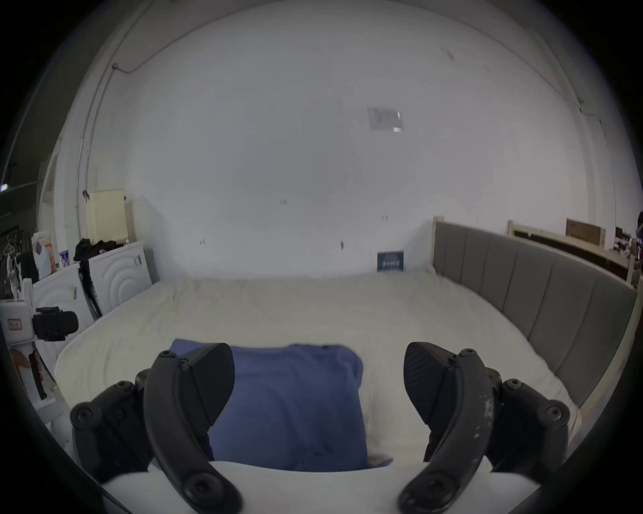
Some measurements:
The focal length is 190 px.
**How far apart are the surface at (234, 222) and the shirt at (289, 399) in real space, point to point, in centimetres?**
Best guess: 110.4cm.

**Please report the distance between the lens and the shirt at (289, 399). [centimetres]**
Around 35.5cm.

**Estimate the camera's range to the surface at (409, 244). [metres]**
Its depth is about 1.152m.

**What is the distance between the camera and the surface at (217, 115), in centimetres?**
It's about 96.0cm away.

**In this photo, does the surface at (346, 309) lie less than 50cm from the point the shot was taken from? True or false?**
false

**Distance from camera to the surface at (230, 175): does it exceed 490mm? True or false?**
true

